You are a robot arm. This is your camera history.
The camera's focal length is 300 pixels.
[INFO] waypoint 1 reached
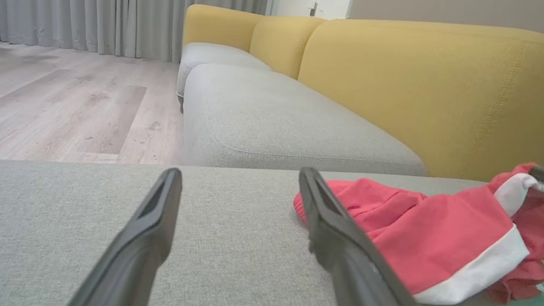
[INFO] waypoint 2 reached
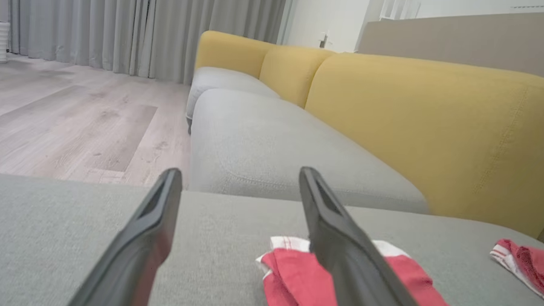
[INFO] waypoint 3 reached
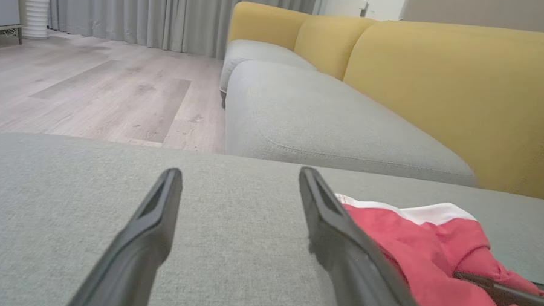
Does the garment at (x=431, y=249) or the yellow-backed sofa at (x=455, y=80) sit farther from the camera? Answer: yellow-backed sofa
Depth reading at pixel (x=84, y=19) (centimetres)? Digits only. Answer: 305.3
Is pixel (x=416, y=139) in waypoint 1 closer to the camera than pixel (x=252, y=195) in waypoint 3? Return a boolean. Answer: false
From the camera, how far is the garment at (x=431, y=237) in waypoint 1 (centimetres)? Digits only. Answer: 25.4
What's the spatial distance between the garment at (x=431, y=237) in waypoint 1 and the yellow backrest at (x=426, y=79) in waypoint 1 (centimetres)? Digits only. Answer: 73.5
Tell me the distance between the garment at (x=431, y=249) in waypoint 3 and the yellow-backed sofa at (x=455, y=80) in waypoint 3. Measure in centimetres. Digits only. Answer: 85.6
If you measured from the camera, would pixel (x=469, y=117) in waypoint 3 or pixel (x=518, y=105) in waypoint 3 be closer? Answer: pixel (x=518, y=105) in waypoint 3
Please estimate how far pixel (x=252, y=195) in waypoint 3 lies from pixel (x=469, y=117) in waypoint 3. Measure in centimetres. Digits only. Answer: 77.7
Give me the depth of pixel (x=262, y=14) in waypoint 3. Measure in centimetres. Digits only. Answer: 262.0
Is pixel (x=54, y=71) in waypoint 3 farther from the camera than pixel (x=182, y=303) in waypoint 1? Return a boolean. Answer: true
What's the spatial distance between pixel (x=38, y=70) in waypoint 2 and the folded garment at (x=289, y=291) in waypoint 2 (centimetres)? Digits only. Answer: 319.1
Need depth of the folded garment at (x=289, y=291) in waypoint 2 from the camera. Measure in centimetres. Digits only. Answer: 22.9
